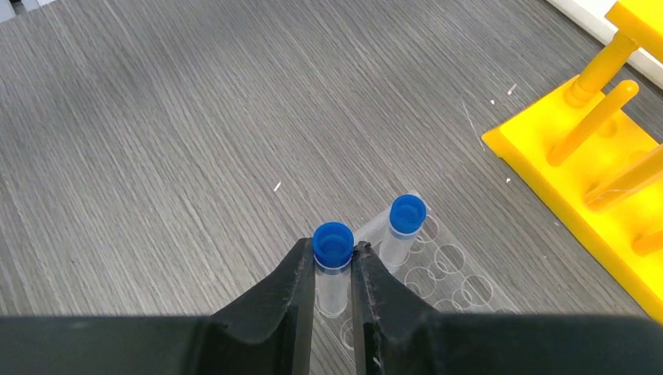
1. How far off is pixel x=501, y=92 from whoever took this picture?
Along the camera's viewing axis, pixel x=501, y=92 is 27.0 centimetres out.
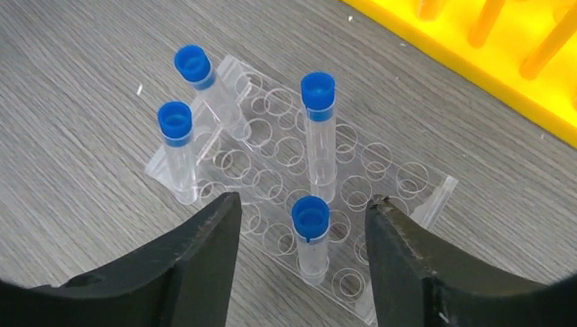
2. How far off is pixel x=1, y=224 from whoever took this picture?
Along the camera's viewing axis, pixel x=1, y=224 is 25.8 centimetres out.
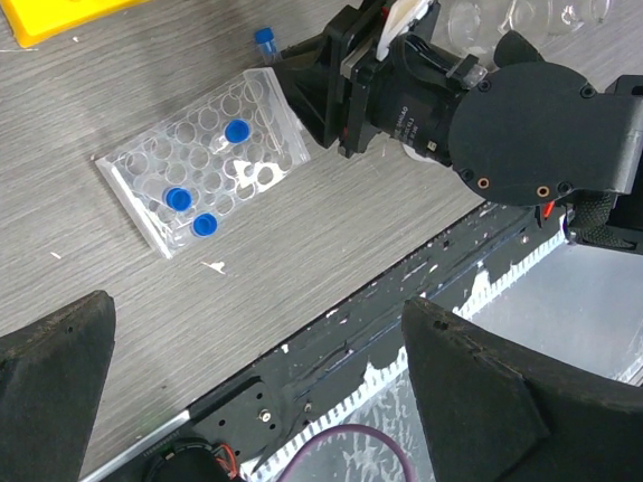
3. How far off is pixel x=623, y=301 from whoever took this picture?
Along the camera's viewing axis, pixel x=623, y=301 is 87.1 centimetres out.
